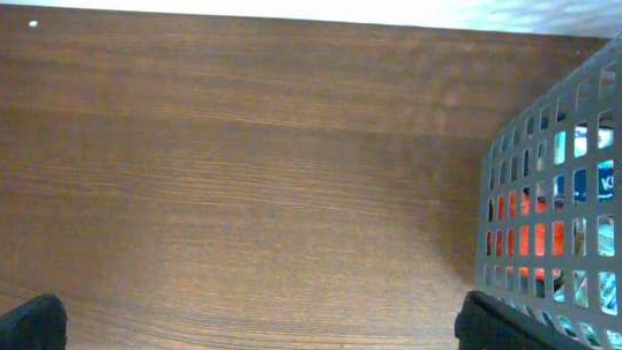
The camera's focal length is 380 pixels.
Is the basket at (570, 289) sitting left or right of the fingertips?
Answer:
right
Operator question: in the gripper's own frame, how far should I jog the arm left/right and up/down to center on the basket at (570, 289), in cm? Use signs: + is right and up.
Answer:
[20.5, -10.8]
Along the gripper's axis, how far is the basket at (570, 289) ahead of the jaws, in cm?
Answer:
12.8
